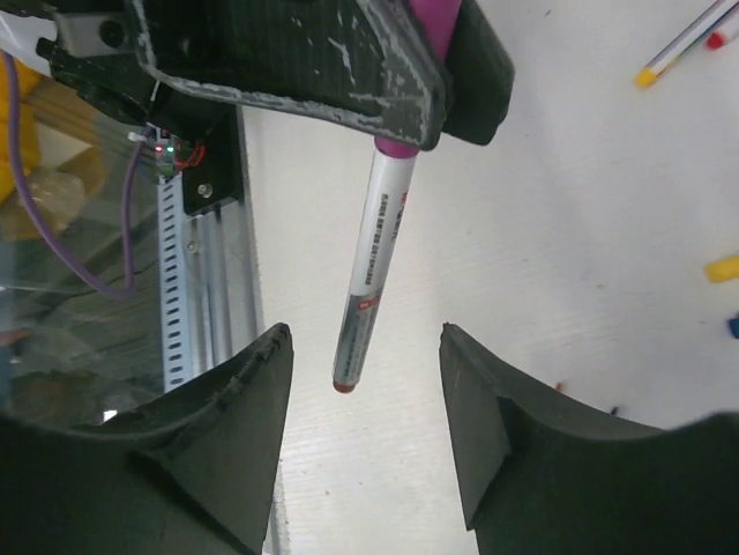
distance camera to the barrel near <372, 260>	123 mm.
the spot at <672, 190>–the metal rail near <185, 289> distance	397 mm.
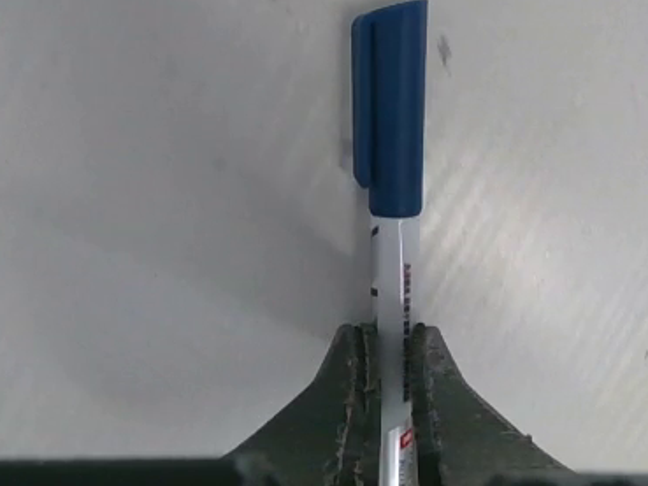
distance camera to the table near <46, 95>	134 mm.
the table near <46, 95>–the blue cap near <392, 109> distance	64 mm.
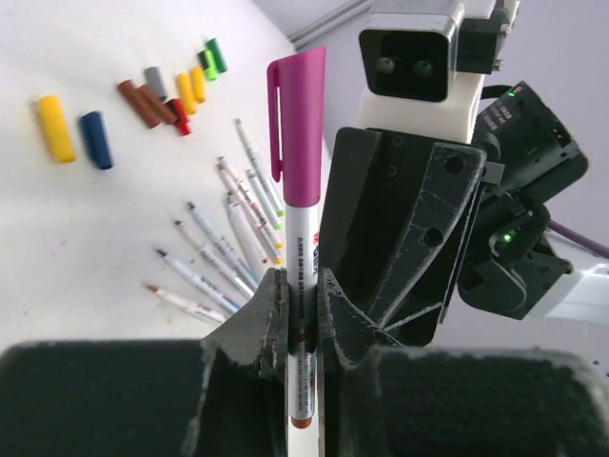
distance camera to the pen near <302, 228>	110 mm.
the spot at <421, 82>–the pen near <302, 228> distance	106 mm.
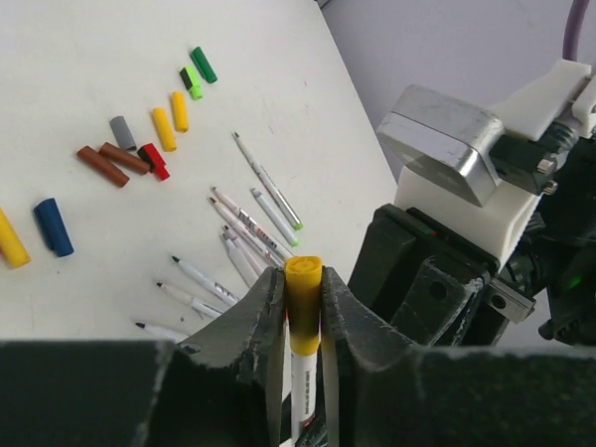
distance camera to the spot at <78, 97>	331 mm.
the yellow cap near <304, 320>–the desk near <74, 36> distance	359 mm.
